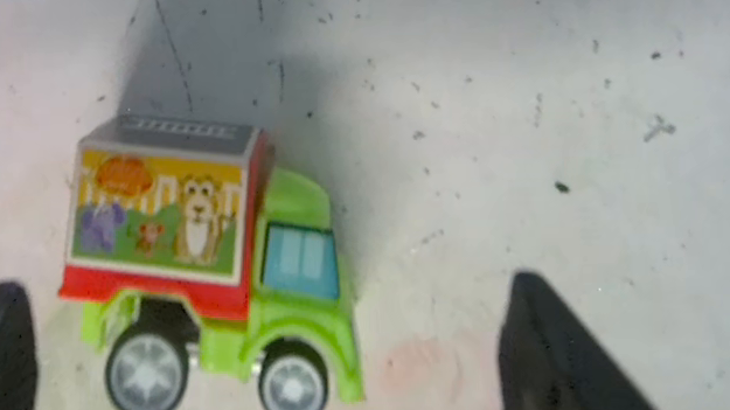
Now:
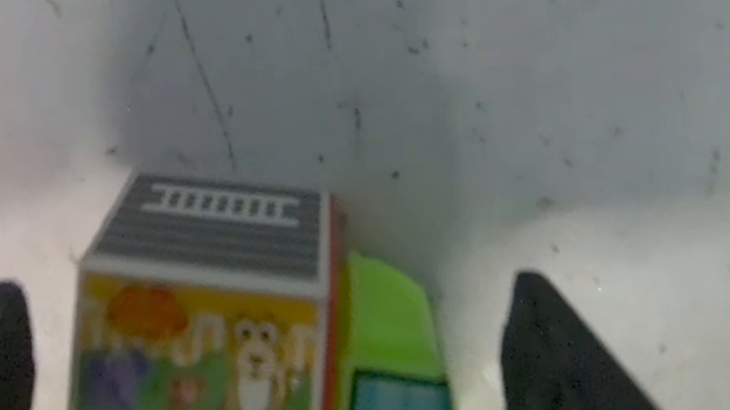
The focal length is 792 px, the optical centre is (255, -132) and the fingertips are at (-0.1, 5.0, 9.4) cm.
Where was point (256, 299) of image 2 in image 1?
[199, 166]
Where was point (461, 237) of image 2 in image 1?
[358, 163]
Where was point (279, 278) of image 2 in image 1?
[217, 154]
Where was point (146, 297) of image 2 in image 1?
[123, 165]
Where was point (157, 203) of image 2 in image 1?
[134, 125]
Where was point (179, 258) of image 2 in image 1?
[148, 144]
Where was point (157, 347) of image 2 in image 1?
[130, 201]
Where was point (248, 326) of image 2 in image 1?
[193, 184]
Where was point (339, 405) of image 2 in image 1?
[256, 245]
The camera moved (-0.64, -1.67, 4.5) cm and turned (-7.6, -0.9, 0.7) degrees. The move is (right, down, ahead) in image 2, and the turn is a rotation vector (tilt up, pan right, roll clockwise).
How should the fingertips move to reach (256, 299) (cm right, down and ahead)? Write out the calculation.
In image 1: (199, 166)
Lens distortion: small
Corrected for the turn = (199, 166) rotated by (7.6, 0.9, -0.7) degrees = (216, 51)
Parallax in y = 51 - 299 = -248 px
Pixels from centre = 51 - (-132) = 183 px
Depth = (focal length * move down - pixels from centre * move ahead) / parallax = (792 * (-1.67) - 183 * 4.5) / (-248) = (-1322.64 - 823.5) / (-248) = -2146.14 / (-248) = 8.7 cm
Right of the camera ~ 0.0 cm
Down from the camera ~ 4.4 cm
Offset = (right, down, depth) - fingertips = (0.0, 4.4, 8.7) - (-0.1, 5.0, 9.4) = (0.1, -0.6, -0.7) cm
If I closed now, would that point be between the fingertips? yes
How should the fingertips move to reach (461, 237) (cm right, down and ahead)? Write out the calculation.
In image 1: (358, 163)
Lens distortion: small
Corrected for the turn = (358, 163) rotated by (7.6, 0.9, -0.7) degrees = (369, 48)
Parallax in y = 48 - 237 = -189 px
Pixels from centre = 48 - (-132) = 180 px
Depth = (focal length * move down - pixels from centre * move ahead) / parallax = (792 * (-1.67) - 180 * 4.5) / (-189) = (-1322.64 - 810) / (-189) = -2132.64 / (-189) = 11.3 cm
Right of the camera ~ 2.9 cm
Down from the camera ~ 4.9 cm
Offset = (right, down, depth) - fingertips = (2.9, 4.9, 11.3) - (-0.1, 5.0, 9.4) = (3.0, -0.1, 1.9) cm
If I closed now, would that point be between the fingertips? no
